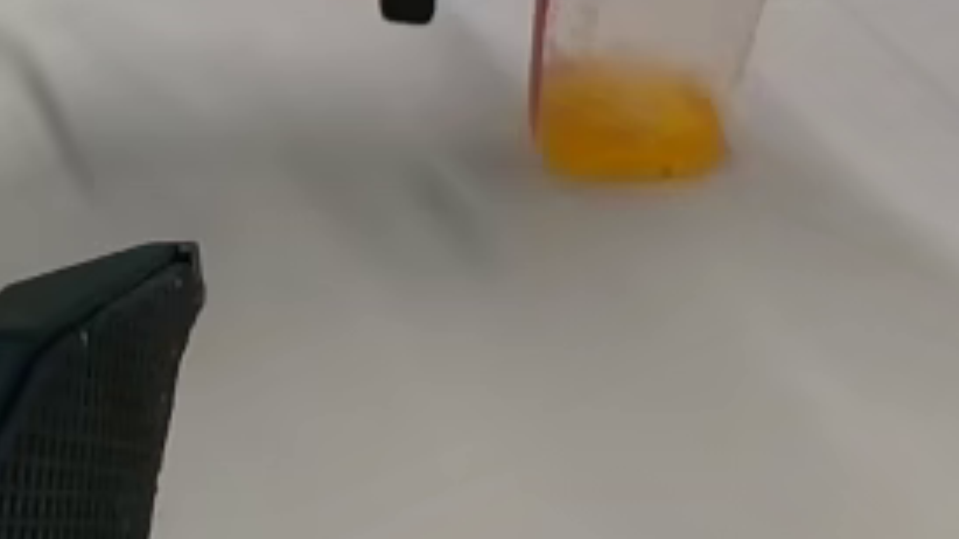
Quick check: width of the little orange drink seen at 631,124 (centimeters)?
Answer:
Something like 3.4cm.
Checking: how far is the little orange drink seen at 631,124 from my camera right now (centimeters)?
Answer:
Somewhere near 39.5cm.
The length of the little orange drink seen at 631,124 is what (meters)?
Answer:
About 0.057m, I think.
